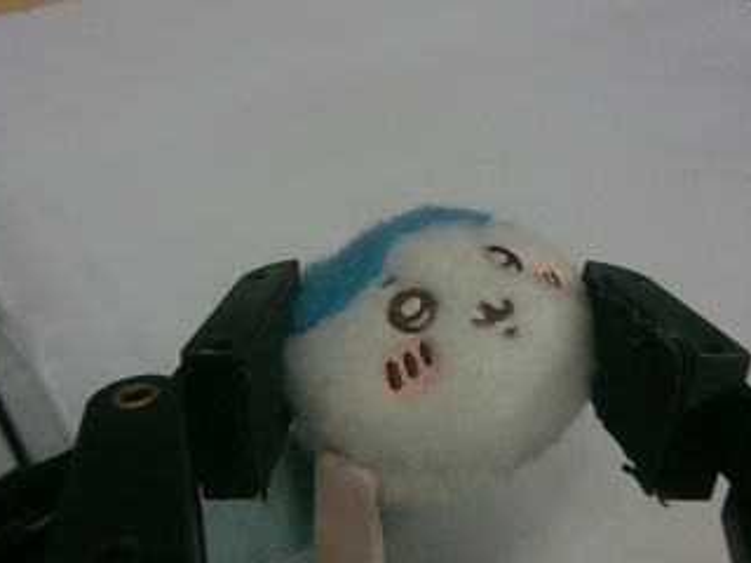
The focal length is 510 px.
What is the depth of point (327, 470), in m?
0.07
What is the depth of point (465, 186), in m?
0.21
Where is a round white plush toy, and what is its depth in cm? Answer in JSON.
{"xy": [437, 350], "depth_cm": 7.2}
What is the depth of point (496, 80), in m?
0.26
